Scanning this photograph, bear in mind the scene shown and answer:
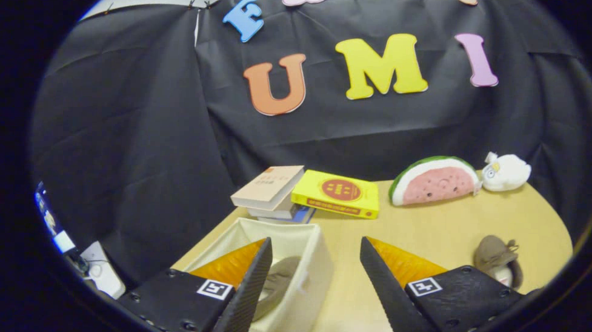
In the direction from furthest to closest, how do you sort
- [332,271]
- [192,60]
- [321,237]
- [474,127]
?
[192,60], [474,127], [332,271], [321,237]

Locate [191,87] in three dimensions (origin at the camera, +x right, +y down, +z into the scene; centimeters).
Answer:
(-58.5, -46.9, 86.5)

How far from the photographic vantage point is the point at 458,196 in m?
0.44

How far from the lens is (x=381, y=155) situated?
768 millimetres

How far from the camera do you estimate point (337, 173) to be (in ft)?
2.86

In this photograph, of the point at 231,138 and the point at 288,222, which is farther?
the point at 231,138

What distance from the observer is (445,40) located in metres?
0.44

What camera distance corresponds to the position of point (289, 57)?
740 millimetres

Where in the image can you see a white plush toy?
(506, 172)

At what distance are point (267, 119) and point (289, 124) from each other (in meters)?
0.12

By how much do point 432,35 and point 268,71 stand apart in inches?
30.35

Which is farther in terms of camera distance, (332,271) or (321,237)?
(332,271)

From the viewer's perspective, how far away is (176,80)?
0.79m

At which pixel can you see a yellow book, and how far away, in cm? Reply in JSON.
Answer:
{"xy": [338, 193], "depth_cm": 56.3}

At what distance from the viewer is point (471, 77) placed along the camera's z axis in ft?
1.52

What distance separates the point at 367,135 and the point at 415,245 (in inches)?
21.20

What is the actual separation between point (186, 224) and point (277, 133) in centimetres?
73.1

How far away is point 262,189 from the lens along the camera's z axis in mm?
595

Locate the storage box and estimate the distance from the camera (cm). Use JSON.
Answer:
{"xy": [315, 271], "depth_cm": 26.4}

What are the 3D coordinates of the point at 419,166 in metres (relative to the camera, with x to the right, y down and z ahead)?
(0.359, 0.005, 0.493)

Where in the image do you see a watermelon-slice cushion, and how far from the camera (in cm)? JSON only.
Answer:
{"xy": [435, 181], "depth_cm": 45.3}
